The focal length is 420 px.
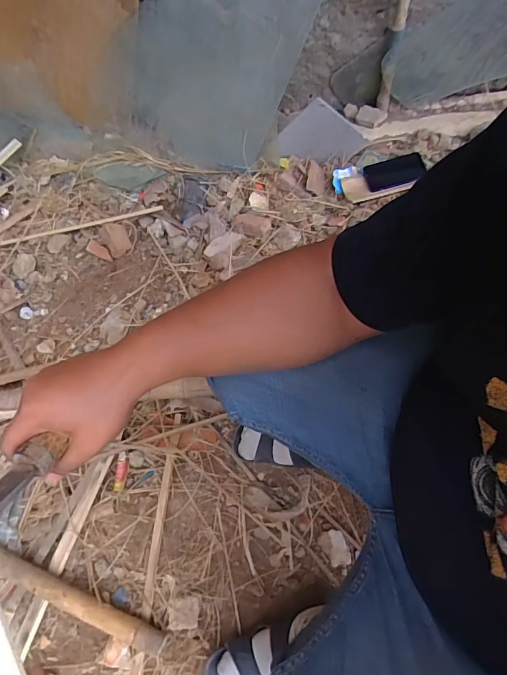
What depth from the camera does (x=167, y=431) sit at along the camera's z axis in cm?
81.3

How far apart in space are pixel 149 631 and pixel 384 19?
1.274 m

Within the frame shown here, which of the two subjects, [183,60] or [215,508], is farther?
[183,60]

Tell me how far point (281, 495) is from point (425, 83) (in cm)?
100.0

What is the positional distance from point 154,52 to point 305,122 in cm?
39.2

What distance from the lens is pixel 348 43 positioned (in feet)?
3.152

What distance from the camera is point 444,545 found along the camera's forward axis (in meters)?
0.686

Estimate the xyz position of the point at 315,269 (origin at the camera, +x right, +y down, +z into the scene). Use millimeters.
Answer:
(58, -64, 393)

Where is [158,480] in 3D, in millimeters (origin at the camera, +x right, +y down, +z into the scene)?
(-182, 275, 802)

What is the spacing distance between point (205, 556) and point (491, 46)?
3.983ft

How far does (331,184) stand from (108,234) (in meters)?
0.566

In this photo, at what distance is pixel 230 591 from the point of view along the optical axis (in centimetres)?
71.2

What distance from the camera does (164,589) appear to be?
27.94 inches

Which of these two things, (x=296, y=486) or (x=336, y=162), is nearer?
(x=296, y=486)

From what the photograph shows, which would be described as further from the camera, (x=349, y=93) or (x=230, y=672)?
(x=349, y=93)

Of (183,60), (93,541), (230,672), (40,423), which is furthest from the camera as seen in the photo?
(183,60)

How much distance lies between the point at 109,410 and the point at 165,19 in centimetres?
94.3

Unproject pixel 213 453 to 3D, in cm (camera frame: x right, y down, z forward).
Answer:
(-7.8, 22.7, 81.5)

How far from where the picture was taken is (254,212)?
3.344 feet

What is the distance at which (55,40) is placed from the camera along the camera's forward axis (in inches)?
36.56

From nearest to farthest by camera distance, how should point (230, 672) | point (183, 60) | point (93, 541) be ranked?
1. point (230, 672)
2. point (93, 541)
3. point (183, 60)

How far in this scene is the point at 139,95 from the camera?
107.1 cm

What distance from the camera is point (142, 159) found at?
42.75 inches
